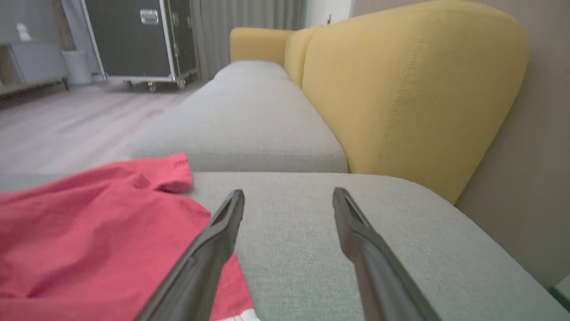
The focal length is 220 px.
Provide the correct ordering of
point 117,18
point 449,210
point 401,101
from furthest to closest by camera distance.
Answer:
1. point 117,18
2. point 401,101
3. point 449,210

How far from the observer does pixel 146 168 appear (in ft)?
1.040

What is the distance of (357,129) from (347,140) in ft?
0.202

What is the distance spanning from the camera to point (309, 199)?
1.045 feet

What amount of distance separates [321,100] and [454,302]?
86.6 cm

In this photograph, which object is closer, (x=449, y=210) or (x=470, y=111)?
(x=449, y=210)

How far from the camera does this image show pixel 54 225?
202 mm

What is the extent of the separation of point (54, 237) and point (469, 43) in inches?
26.37

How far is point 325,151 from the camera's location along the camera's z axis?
1.860ft

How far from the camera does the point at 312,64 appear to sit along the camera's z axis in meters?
1.177

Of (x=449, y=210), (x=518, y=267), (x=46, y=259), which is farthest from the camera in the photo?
(x=449, y=210)

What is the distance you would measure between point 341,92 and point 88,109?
6.912 feet

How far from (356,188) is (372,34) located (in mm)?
435

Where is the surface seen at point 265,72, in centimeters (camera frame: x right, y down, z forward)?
(-15.1, -80.1, 166.5)

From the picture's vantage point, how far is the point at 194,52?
2.864 meters

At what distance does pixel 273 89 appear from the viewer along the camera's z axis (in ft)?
3.483

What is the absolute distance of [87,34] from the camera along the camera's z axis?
2.696 meters

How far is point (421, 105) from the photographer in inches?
17.62

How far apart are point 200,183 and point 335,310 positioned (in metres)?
0.251

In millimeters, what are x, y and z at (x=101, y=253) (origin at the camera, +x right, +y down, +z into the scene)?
(-162, 67, 189)

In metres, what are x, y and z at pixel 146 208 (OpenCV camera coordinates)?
(-0.138, 0.030, 0.216)

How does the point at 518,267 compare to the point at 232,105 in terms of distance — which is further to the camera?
the point at 232,105

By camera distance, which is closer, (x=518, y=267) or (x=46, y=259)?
(x=46, y=259)
